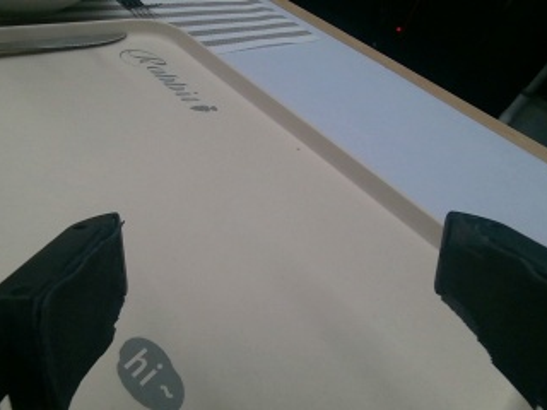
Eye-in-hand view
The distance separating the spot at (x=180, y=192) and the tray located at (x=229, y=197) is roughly 2.8 cm.
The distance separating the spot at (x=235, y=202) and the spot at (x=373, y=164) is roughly 12.5 cm.
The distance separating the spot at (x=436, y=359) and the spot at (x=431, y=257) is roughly 6.6 cm.
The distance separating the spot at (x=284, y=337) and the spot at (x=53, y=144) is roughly 16.4 cm.
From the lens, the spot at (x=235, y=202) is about 21.2 cm away.
